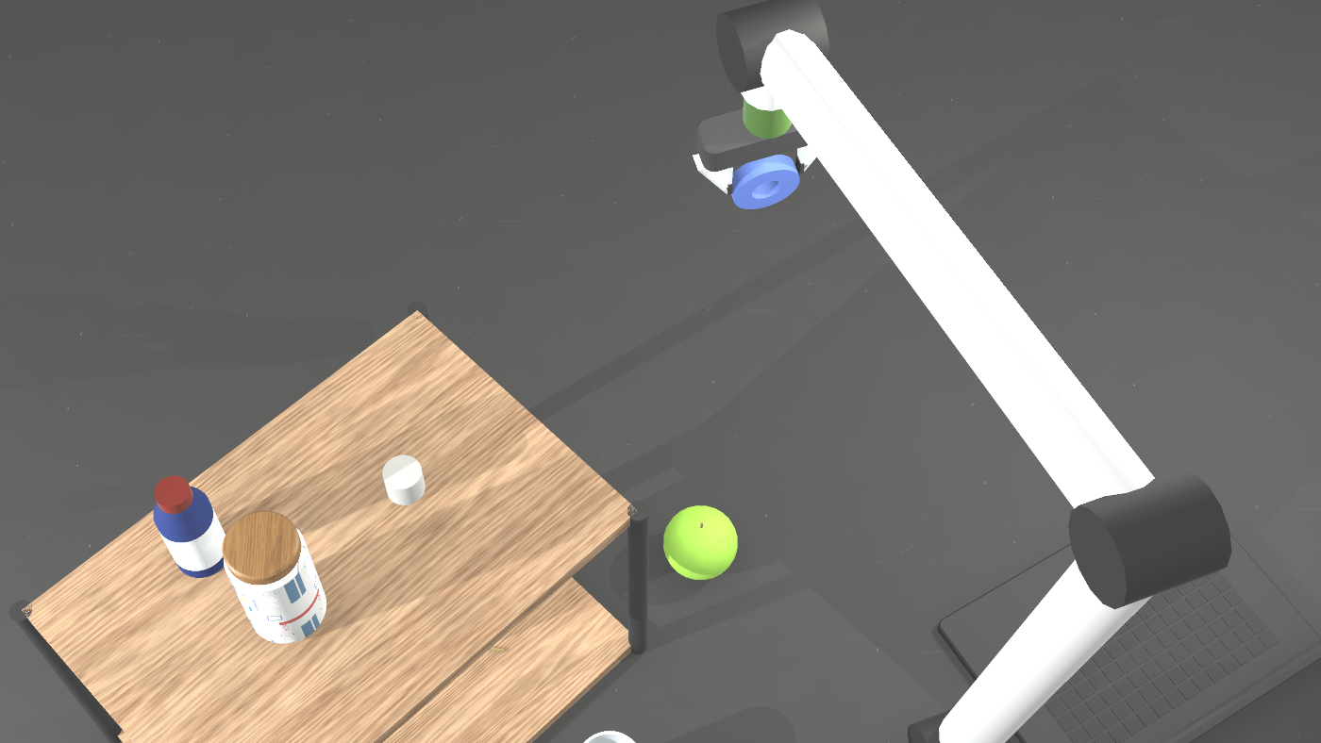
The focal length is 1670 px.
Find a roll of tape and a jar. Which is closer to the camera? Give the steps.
Roll of tape: pixel (764, 182), depth ≈ 169.7 cm
Jar: pixel (274, 576), depth ≈ 136.0 cm
Compare the depths: 136.0 < 169.7
Closer to the camera: jar
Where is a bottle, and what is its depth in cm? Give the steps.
Position in the image: (189, 527)
Opposite edges: (163, 538), (214, 513)
Size in the image = sqrt((214 - 163)^2 + (538 - 513)^2) = 57 px
True size ≈ 4.7 cm
Distance from the camera = focal length * true size / size in the image = 1670 * 4.7 / 57 = 137.7 cm
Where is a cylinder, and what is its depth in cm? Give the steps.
Position in the image: (404, 480)
Opposite edges: (397, 455), (409, 504)
Size in the image = sqrt((409 - 397)^2 + (504 - 455)^2) = 50 px
True size ≈ 4.6 cm
Distance from the camera = focal length * true size / size in the image = 1670 * 4.6 / 50 = 153.6 cm
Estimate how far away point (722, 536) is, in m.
1.807
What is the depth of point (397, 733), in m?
1.741
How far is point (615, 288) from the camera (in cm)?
206.3
